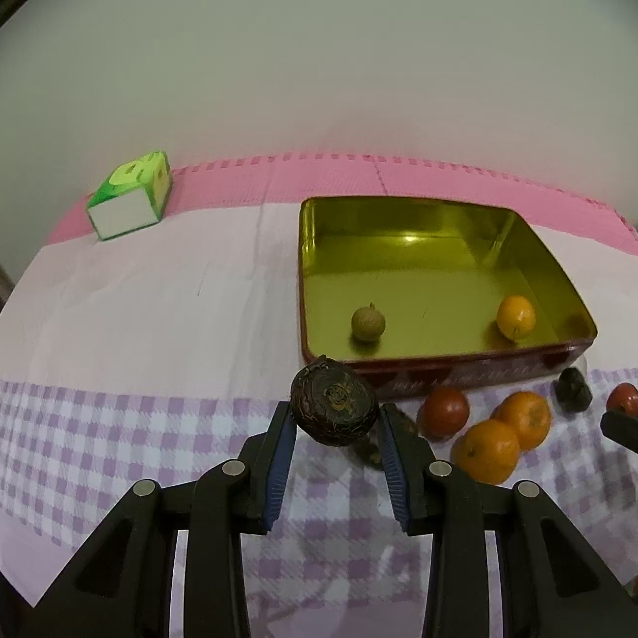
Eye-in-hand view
Prompt: To approach the green tissue box near (130,200), should a gripper at the image's centre head left or right in the picture?
Response: left

Prompt: When shrinking the frame from the right edge only, which survives the crop longest, the orange near (487,450) or the dark wrinkled fruit near (332,404)?
Response: the dark wrinkled fruit

Prompt: To shift the view from the orange near (487,450) toward the dark wrinkled fruit near (332,404), should the camera pan left or right?
Response: left

